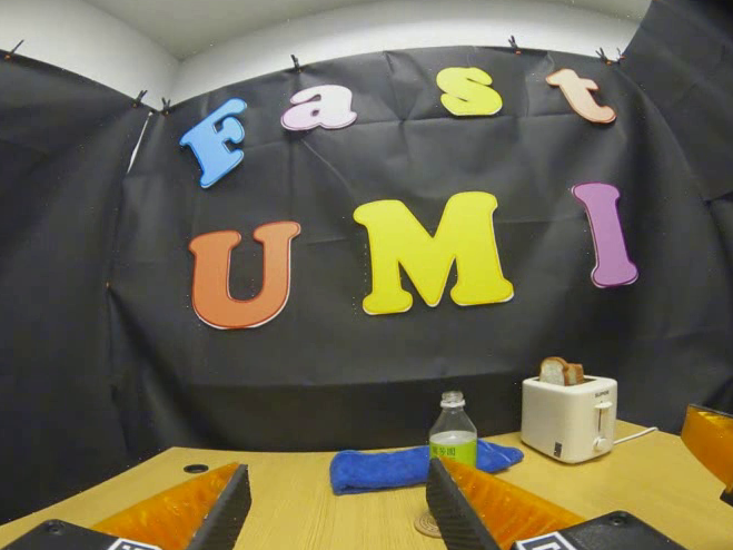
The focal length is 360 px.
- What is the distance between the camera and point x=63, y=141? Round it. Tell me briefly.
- From the lens, point x=63, y=141 is about 73 centimeters away.
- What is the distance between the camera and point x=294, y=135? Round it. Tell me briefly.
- From the lens, point x=294, y=135 is about 96 centimeters away.
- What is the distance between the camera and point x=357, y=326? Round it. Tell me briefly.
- From the lens, point x=357, y=326 is about 76 centimeters away.
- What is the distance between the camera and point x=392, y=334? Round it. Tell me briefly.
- From the lens, point x=392, y=334 is about 75 centimeters away.
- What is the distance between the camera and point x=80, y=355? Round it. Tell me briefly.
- From the lens, point x=80, y=355 is about 68 centimeters away.
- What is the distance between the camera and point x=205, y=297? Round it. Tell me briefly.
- From the lens, point x=205, y=297 is about 83 centimeters away.
